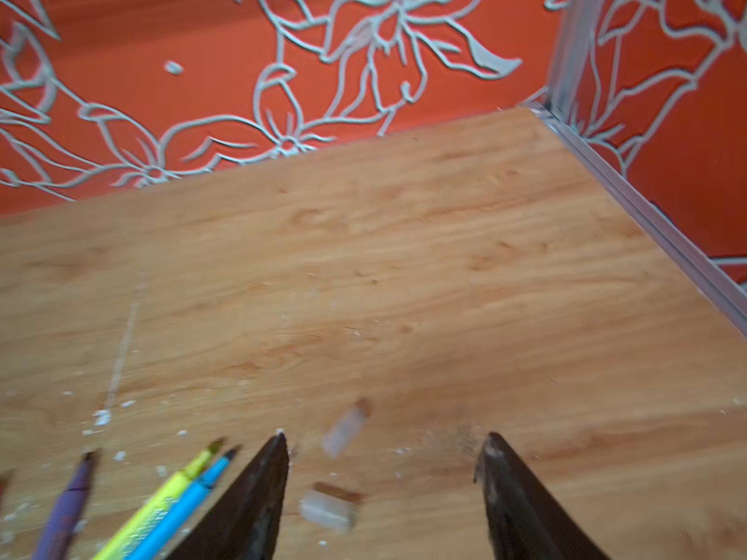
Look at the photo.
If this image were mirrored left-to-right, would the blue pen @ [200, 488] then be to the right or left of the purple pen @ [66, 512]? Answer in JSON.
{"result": "left"}

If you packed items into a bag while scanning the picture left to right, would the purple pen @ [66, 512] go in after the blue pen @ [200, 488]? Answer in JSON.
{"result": "no"}

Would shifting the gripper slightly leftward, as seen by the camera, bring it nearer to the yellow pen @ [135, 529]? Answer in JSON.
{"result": "yes"}

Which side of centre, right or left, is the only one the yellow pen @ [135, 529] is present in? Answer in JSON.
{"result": "left"}

